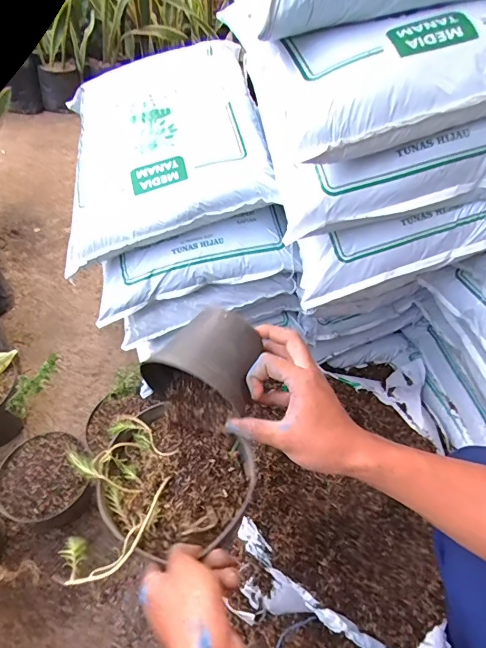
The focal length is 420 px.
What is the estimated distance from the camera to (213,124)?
61.2 centimetres

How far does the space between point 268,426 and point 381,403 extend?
19.33 inches

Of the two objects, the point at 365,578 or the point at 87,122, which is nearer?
the point at 365,578

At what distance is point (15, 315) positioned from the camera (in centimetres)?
104.6

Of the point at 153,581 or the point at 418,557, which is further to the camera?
the point at 418,557

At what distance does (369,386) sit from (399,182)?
492 millimetres

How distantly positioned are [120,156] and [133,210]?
0.10 m

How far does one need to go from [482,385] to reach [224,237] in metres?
0.49

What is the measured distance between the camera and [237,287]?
67.4 centimetres

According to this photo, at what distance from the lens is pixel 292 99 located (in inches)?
20.58

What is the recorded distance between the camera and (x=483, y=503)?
35.0 cm

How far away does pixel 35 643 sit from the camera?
2.008ft

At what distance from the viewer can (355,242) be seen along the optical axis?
52.3 cm

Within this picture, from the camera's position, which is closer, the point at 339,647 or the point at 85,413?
the point at 339,647

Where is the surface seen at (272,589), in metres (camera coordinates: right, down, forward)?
(0.043, 0.393, 0.615)

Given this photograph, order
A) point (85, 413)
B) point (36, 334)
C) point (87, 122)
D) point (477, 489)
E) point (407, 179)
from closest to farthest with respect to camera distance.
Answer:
point (477, 489)
point (407, 179)
point (87, 122)
point (85, 413)
point (36, 334)

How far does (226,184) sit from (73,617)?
0.68 meters

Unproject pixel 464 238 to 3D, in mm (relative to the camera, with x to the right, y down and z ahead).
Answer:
(279, -108, 525)

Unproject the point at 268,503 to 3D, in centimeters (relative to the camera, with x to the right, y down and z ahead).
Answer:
(3.9, 28.2, 65.2)

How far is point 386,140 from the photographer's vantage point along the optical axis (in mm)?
419

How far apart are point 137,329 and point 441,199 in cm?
47.2

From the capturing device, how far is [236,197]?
555 mm

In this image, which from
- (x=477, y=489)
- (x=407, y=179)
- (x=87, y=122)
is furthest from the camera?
(x=87, y=122)
